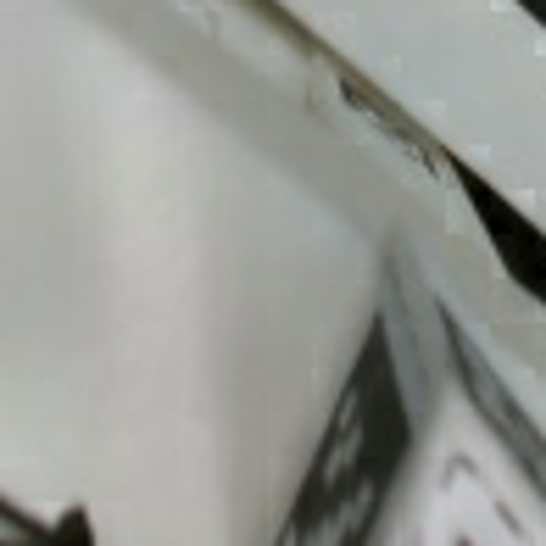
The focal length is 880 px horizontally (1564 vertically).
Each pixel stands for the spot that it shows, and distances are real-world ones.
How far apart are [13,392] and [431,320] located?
45mm

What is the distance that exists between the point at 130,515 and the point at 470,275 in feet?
0.134

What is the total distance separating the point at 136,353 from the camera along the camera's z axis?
10.0cm

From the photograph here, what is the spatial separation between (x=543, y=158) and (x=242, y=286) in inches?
3.50

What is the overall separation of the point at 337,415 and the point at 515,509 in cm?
2.7

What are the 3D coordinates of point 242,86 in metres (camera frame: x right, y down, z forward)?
(-0.004, -0.013, 0.107)

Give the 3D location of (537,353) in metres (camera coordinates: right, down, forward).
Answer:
(0.032, 0.006, 0.104)

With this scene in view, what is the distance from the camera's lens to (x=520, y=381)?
98 millimetres

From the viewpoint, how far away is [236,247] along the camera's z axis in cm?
9.8

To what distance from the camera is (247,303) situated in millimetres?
99

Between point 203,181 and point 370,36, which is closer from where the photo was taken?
point 203,181

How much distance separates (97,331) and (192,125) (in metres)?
0.016

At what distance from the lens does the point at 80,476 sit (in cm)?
10.2

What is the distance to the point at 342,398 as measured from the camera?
0.096 metres

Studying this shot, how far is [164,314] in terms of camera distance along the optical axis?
99 mm

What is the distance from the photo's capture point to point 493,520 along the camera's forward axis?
0.071m

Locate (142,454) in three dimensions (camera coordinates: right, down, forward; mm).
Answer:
(-14, 11, 102)

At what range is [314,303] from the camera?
100 millimetres

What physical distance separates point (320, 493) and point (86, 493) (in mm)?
27

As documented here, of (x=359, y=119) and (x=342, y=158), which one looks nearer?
(x=342, y=158)
